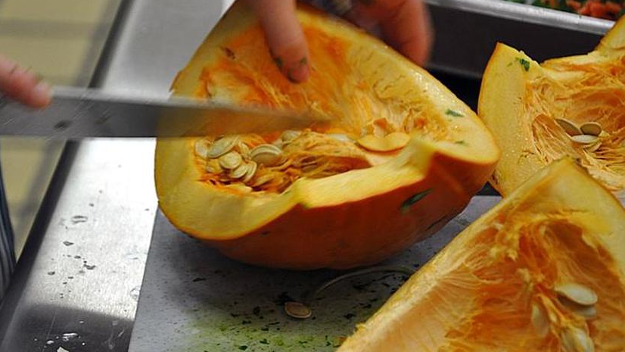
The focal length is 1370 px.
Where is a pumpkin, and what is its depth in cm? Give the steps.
Location: (321, 168)
Edges: (158, 150), (497, 153)
Apparent size = sqrt((497 - 158)^2 + (153 - 150)^2) = 339 px
True size ≈ 22.0 cm
Depth = focal length * true size / apparent size = 1370 * 22.0 / 339 = 88.9 cm
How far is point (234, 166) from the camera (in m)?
0.90
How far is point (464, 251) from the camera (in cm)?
81.5
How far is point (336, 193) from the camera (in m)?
0.83
